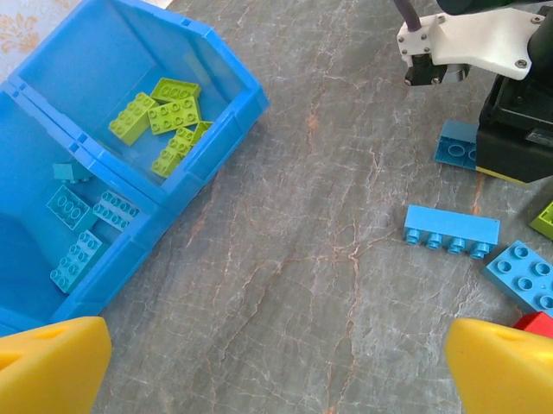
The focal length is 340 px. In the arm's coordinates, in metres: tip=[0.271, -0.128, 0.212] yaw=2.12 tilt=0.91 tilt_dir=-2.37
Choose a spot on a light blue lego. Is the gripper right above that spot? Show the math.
Light blue lego: at (458, 232)
Spot straight below the gripper: (348, 350)
Error right in the image ≈ 0.091 m
Error up in the image ≈ 0.080 m
Image right, in the arm's axes = (cos(yaw), sin(yaw)) = (cos(2.12), sin(2.12)) = (-0.522, 0.853)
Image up, in the arm's axes = (-sin(yaw), cos(yaw)) = (-0.853, -0.522)
Move = error right · image right + error up · image up = 0.091 · (-0.522, 0.853) + 0.080 · (-0.853, -0.522) = (-0.116, 0.036) m
New position = tip + move = (0.271, -0.128) + (-0.116, 0.036) = (0.155, -0.092) m
Distance to move = √((-0.116)² + 0.036²) = 0.121 m
Lined up (within 0.02 m)? 0.121 ≥ 0.02, so no
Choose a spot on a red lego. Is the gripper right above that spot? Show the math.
Red lego: at (538, 323)
Spot straight below the gripper: (348, 350)
Error right in the image ≈ 0.125 m
Error up in the image ≈ 0.014 m
Image right, in the arm's axes = (cos(yaw), sin(yaw)) = (cos(2.12), sin(2.12)) = (-0.522, 0.853)
Image up, in the arm's axes = (-sin(yaw), cos(yaw)) = (-0.853, -0.522)
Move = error right · image right + error up · image up = 0.125 · (-0.522, 0.853) + 0.014 · (-0.853, -0.522) = (-0.077, 0.099) m
New position = tip + move = (0.271, -0.128) + (-0.077, 0.099) = (0.194, -0.029) m
Distance to move = √((-0.077)² + 0.099²) = 0.125 m
Lined up (within 0.02 m)? 0.125 ≥ 0.02, so no
